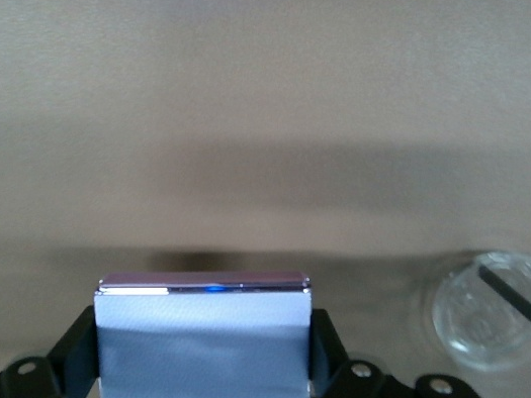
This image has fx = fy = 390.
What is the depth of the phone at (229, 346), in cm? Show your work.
Actual size ~ 7.2 cm
Endpoints: (98, 346), (308, 346)
Apparent size = 308 - 98 = 210 px
Distance = focal length * actual size / apparent size = 390 * 7.2 / 210 = 13.4 cm
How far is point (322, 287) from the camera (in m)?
0.188
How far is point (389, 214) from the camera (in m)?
0.182
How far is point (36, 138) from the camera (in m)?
0.169
